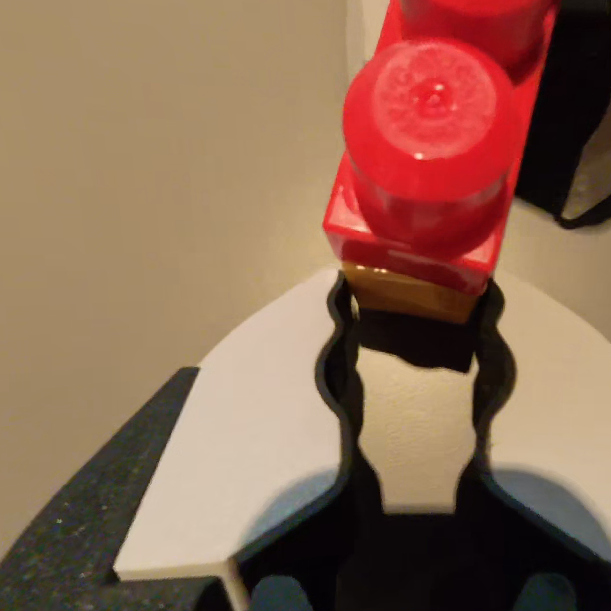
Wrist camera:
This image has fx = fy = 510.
Q1. Distance from point <533, 39> to point <421, 136>?
[1] 71 mm
[2] 36 mm
A1. [2]

Q2. How distant is point <54, 221> from point <156, 559>?
[1] 90 mm
[2] 177 mm
[3] 126 mm
[4] 64 mm
A2. [3]

Q3. If I drew a straight line from point <110, 159> to point <26, 345>, how long would it be?
[1] 58 mm
[2] 36 mm
A3. [1]

Q4. Distance of point <421, 136> from the lens?
[1] 15 mm
[2] 41 mm
[3] 25 mm
[4] 69 mm
A4. [4]

Q5. Can you see whether point <502, 553> or point <26, 345> is farther from the camera?
[1] point <26, 345>
[2] point <502, 553>
A5. [1]

Q6. I need to know which of point <110, 159> and point <156, 559> is farther from the camera.
[1] point <110, 159>
[2] point <156, 559>
A6. [1]

Q7. What's the distance from my viewpoint to point <54, 221>?
[1] 170 mm
[2] 84 mm
A7. [1]

Q8. I'd like the distance from the camera to point <533, 39>.
[1] 53 mm
[2] 83 mm
[3] 129 mm
A8. [2]

